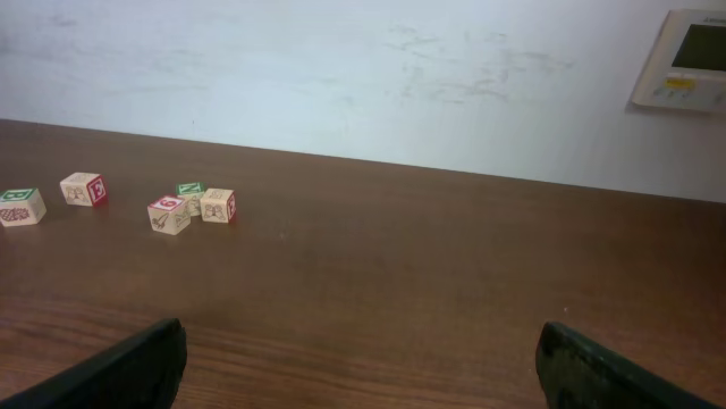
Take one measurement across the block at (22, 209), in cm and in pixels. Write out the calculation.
True size ≈ 3.9 cm
Opposite edges: (21, 189), (24, 224)
Size in pixels = sqrt((24 - 21)^2 + (224 - 189)^2) = 35 px
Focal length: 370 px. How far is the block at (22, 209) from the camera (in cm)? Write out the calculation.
Distance = focal length * true size / size in pixels = 370 * 3.9 / 35 = 41.2 cm
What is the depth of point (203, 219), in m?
0.43
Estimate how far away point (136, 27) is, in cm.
56.2
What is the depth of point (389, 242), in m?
0.43
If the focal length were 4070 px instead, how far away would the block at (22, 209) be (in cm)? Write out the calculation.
Distance = focal length * true size / size in pixels = 4070 * 3.9 / 35 = 453.5 cm
